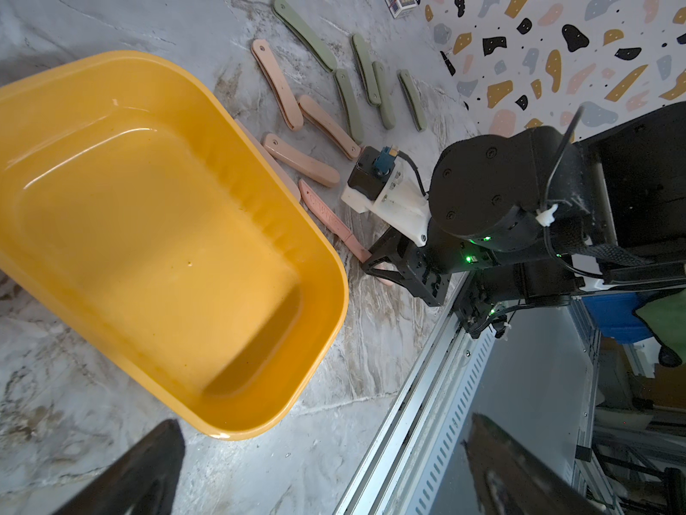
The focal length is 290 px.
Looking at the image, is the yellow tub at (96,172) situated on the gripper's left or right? Pretty sure it's left.
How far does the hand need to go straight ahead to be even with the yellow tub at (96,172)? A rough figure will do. 16 centimeters more.
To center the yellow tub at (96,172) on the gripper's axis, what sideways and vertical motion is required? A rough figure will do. Move the gripper 17 centimeters left and 5 centimeters up.
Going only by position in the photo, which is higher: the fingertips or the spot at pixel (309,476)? The fingertips are higher in the photo.
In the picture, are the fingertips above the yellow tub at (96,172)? No.
